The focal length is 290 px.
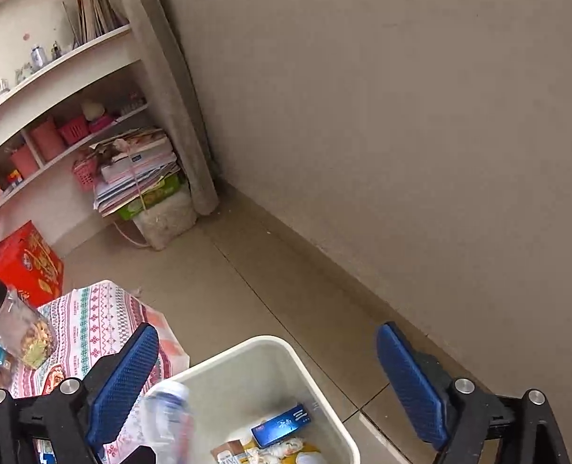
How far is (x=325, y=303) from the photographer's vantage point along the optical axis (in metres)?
0.682

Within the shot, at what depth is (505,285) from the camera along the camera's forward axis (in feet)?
0.955

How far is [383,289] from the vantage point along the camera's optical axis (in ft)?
1.789

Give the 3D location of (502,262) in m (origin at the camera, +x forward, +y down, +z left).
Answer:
(0.286, 0.033, -0.269)

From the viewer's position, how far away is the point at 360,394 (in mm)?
495

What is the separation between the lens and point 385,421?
17.31 inches

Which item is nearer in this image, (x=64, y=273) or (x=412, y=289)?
(x=412, y=289)

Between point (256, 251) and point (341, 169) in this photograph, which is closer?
point (341, 169)

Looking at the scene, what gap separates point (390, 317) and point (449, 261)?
23.6 centimetres

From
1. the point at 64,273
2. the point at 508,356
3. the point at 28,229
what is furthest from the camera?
the point at 64,273

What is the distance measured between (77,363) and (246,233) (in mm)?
659

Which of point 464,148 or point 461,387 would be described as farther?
point 464,148

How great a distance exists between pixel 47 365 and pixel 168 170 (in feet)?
2.297

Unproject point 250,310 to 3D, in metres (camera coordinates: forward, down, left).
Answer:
(0.713, 0.198, 0.089)

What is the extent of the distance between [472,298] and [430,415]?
14.67 inches

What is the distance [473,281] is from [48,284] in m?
1.310

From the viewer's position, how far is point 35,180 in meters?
0.897

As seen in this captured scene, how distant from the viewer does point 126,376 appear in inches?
2.94

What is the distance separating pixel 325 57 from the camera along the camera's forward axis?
0.368 meters

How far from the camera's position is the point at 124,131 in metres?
0.964

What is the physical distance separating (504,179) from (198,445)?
56.7 cm

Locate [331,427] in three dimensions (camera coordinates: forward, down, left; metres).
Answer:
(0.259, 0.209, -0.053)

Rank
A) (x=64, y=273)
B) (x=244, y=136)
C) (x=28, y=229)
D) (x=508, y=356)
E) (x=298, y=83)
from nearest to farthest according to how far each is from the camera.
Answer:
(x=508, y=356) < (x=298, y=83) < (x=244, y=136) < (x=28, y=229) < (x=64, y=273)
